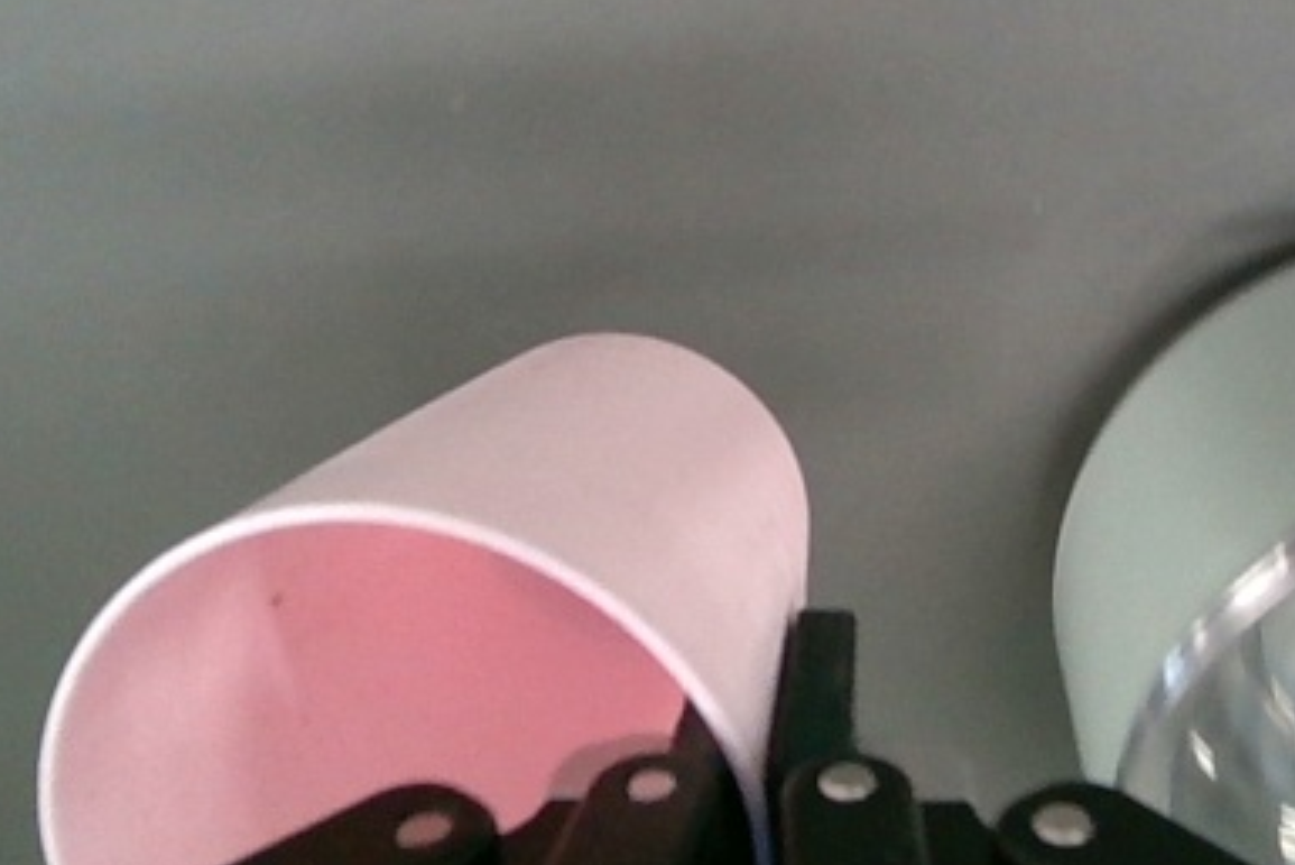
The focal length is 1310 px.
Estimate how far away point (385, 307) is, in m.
0.42
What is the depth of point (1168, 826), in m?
0.11
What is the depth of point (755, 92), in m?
0.39
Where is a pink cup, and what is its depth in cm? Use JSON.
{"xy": [489, 597], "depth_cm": 18.9}
